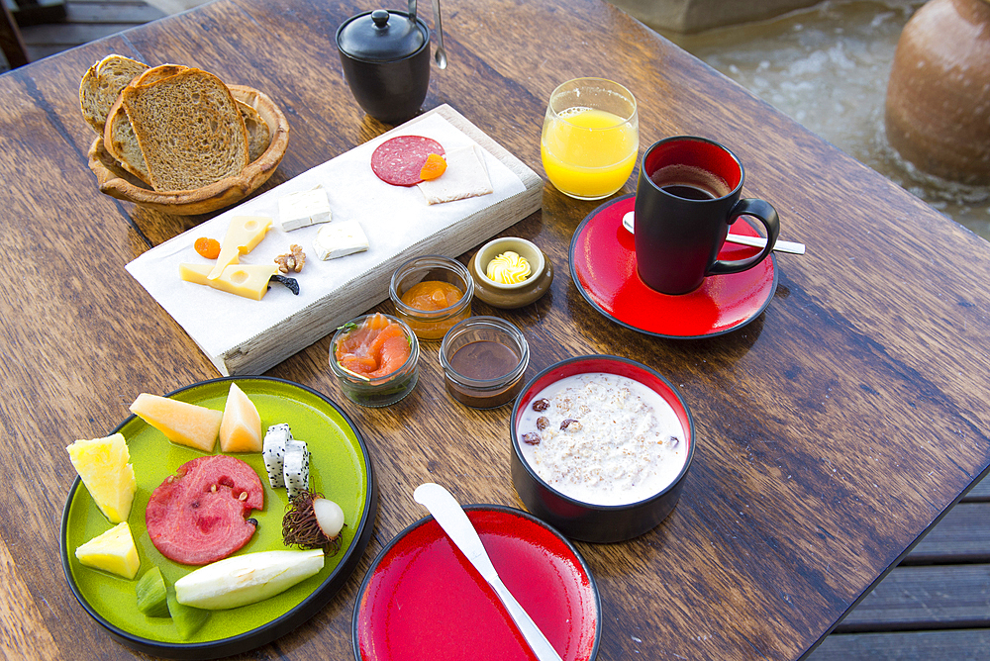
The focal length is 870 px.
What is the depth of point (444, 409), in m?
0.644
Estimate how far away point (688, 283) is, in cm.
67.1
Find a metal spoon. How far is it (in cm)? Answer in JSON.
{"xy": [735, 238], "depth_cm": 70.2}
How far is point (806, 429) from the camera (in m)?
0.624
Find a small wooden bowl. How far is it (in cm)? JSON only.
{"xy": [204, 194], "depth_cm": 71.6}
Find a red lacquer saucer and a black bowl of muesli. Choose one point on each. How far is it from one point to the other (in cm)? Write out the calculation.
Red lacquer saucer: at (655, 307), depth ≈ 67.5 cm
Black bowl of muesli: at (600, 446), depth ≈ 56.5 cm
Offset across the image ≈ 10.9 cm
Depth offset = 67.5 - 56.5 = 11.0 cm
Straight-line distance = √(offset across the image² + depth offset²) = √(10.9² + 11.0²) = 15.5 cm
